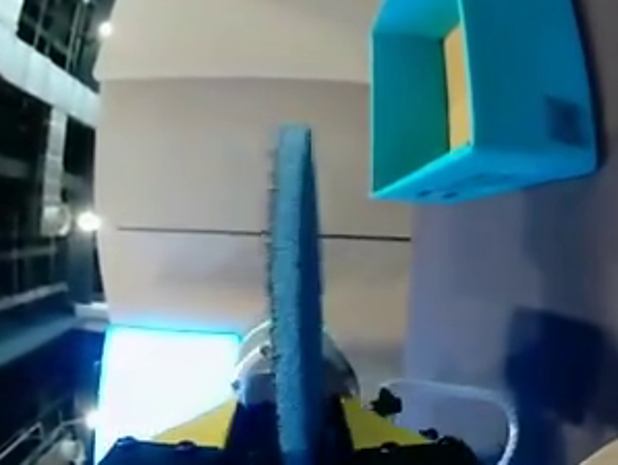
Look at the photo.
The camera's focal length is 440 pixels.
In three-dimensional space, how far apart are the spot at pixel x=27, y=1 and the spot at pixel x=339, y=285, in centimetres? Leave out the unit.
513
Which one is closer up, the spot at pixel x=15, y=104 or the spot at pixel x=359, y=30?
spot at pixel x=359, y=30
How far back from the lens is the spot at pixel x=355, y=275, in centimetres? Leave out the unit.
198
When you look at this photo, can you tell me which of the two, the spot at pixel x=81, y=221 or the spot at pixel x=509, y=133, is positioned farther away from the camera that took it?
spot at pixel x=81, y=221
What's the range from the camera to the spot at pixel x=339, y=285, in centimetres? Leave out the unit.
199
